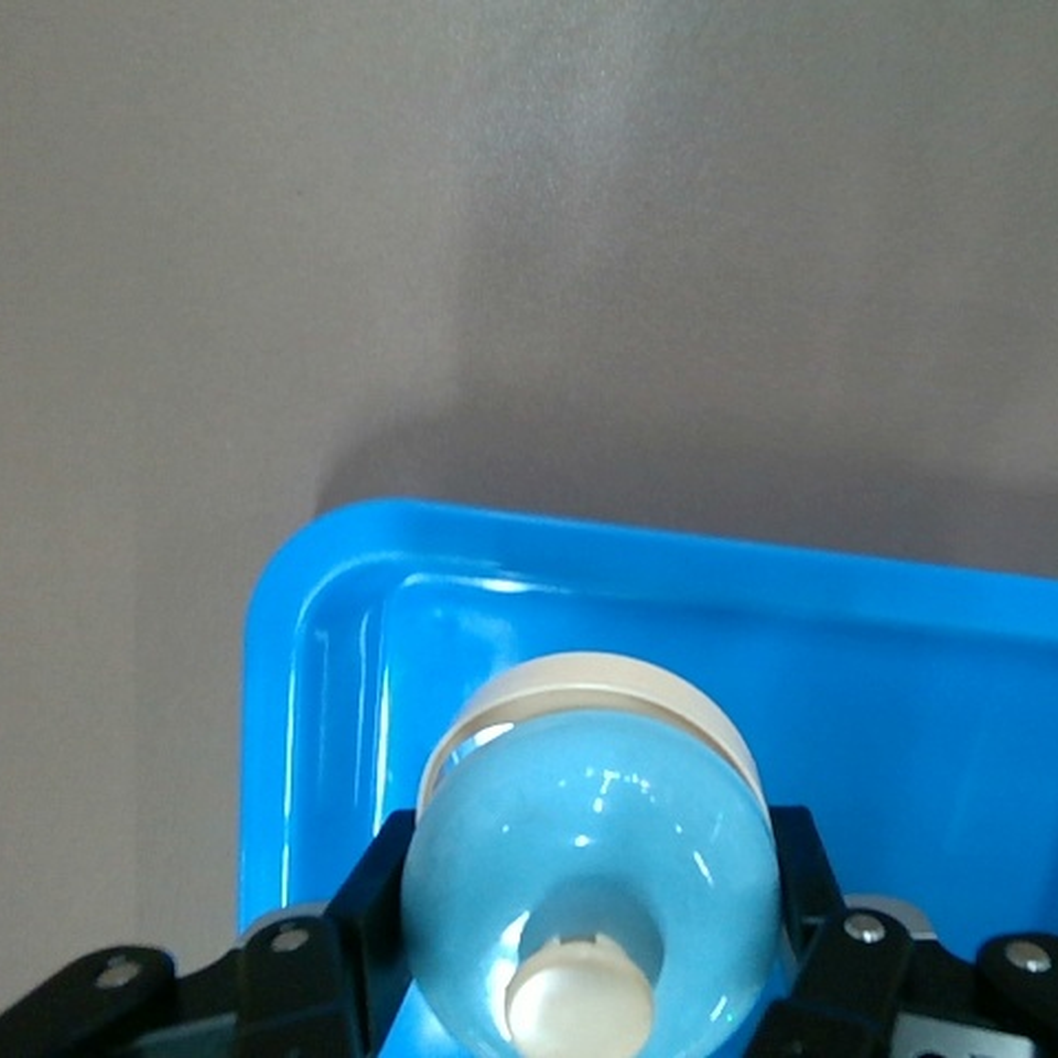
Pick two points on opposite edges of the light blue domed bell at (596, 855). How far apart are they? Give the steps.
Physical size ≈ 5.4 cm
Edges: (408, 855), (776, 855)
Apparent size = 776 - 408 = 368 px
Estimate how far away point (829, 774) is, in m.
0.235
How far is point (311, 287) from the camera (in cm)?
20.6
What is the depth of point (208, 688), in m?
0.229
